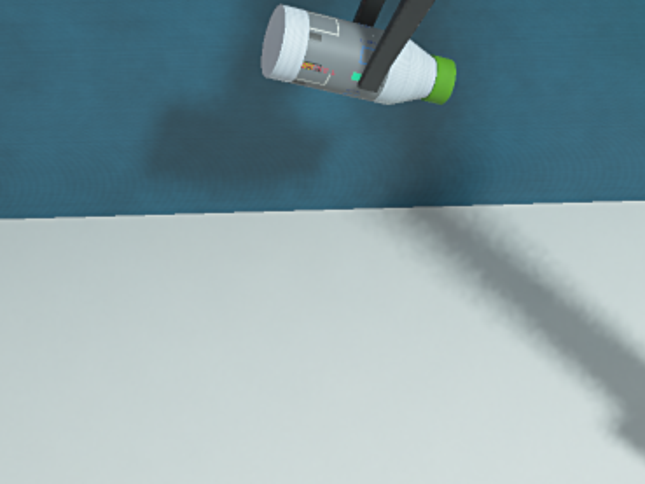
Input: Depth to the bottle at pixel (346, 58), please. No need to be exact.
Output: About 76 cm
Input: Depth to the spot at (235, 166), please. No need to be exact.
Output: About 102 cm
Input: Depth to the spot at (25, 427), please. No need to be exact.
Output: About 85 cm
Input: Depth to the spot at (310, 432), please. No need to be exact.
Output: About 83 cm
Input: Depth to the spot at (51, 273), please. No need to be exact.
Output: About 99 cm
Input: Depth to the spot at (413, 233), please. No need to be exact.
Output: About 100 cm
Input: Say the depth of the spot at (317, 416). No need to be exact.
Output: About 84 cm
Input: The spot at (603, 367) is how far from the camera? No need to be exact.
Output: About 86 cm
